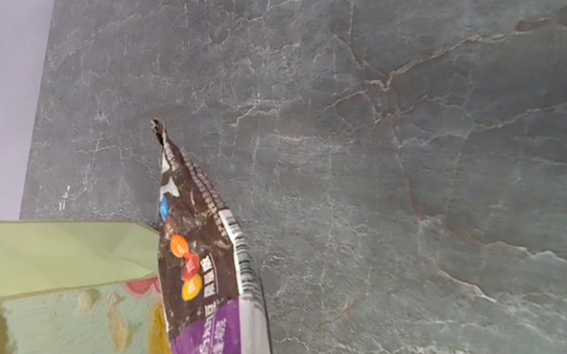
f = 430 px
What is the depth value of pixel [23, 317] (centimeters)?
16.4 cm
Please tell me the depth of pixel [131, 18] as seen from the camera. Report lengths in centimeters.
40.6 cm
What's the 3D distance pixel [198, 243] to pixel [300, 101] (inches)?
5.9 in
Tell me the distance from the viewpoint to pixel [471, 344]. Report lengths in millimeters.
184 mm
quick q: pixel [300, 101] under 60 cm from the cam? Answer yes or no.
yes
